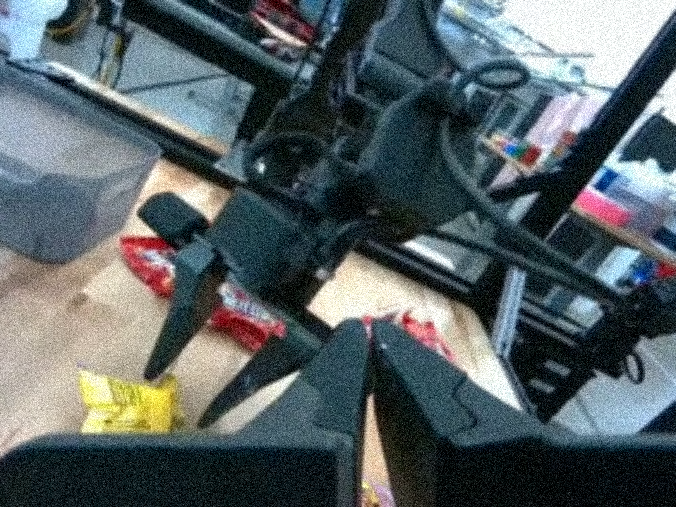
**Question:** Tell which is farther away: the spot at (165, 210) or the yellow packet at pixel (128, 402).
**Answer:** spot at (165, 210)

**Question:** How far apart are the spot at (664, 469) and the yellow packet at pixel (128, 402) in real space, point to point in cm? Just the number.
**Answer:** 26

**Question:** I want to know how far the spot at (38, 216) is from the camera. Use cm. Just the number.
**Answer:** 32

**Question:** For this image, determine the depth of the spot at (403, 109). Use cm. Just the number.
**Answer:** 23

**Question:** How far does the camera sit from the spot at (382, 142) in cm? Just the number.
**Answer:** 22

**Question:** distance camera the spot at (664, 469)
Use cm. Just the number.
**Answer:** 4

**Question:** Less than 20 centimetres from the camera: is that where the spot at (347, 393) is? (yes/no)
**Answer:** Yes.

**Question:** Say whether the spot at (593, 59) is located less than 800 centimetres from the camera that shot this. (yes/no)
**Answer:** Yes.

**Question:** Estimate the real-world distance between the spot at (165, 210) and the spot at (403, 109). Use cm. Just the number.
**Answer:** 16

